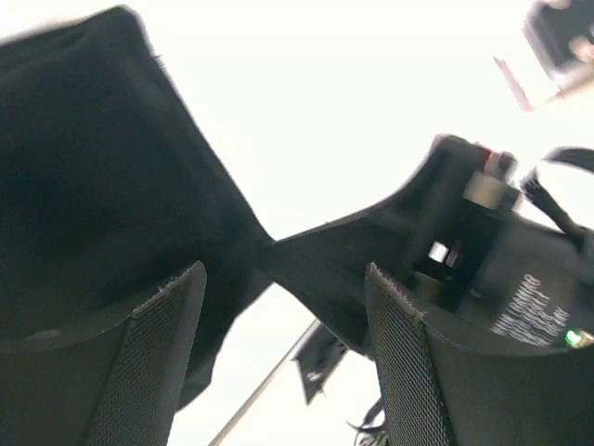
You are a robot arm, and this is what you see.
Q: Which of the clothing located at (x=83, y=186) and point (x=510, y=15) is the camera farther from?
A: point (x=510, y=15)
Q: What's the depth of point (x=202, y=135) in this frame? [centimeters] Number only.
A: 19.9
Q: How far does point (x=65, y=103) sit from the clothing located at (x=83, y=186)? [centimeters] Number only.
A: 3.4
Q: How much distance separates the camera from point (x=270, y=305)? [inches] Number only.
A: 12.4
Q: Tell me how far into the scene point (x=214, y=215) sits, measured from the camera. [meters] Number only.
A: 0.210
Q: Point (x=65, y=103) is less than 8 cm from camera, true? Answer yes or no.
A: No.
